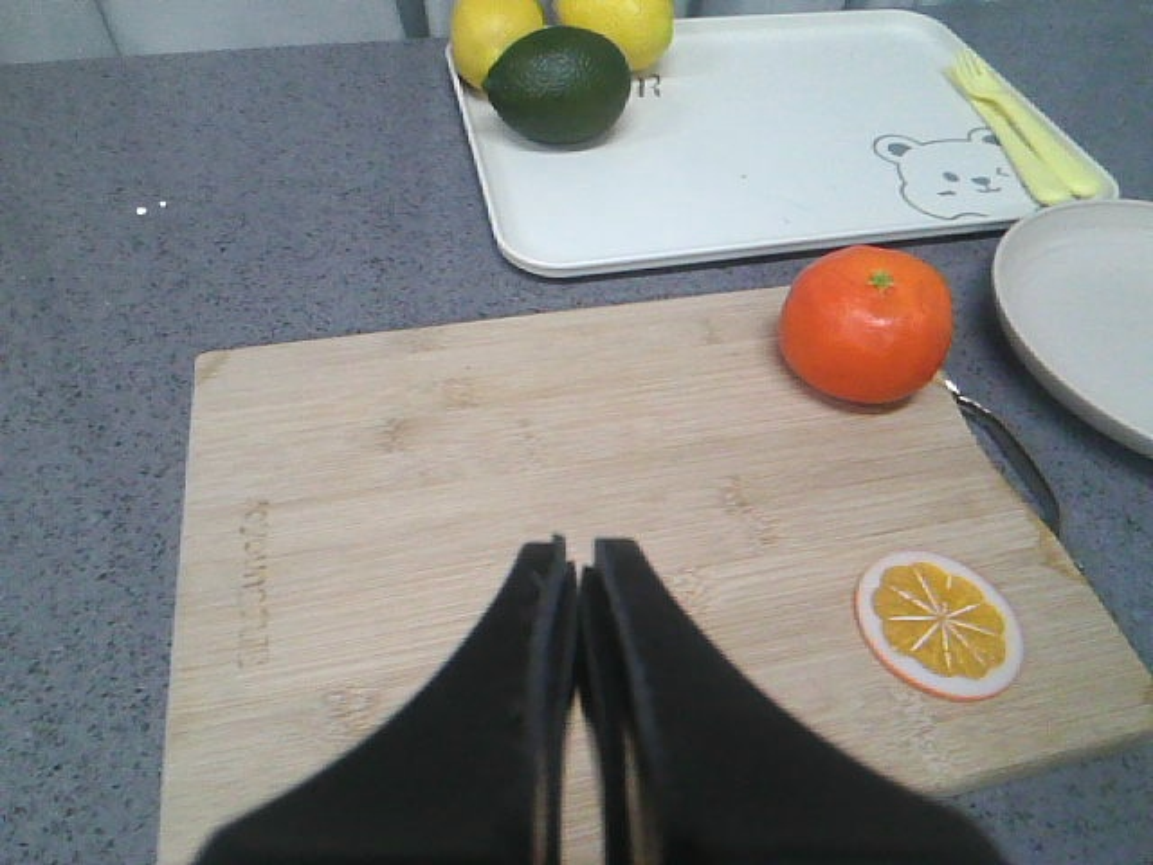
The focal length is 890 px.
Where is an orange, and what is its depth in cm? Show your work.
Location: (867, 314)
Opposite edges: (788, 297), (947, 350)
Span in pixels = sqrt((947 - 788)^2 + (350 - 297)^2) = 168 px
Real span ≈ 6.8 cm
Distance from the camera = focal length * real span / span in pixels = 890 * 6.8 / 168 = 36.0 cm
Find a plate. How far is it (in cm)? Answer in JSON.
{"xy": [782, 134], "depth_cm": 56.8}
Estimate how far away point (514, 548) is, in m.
0.33
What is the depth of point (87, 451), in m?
0.37
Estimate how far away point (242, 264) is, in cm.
45.1
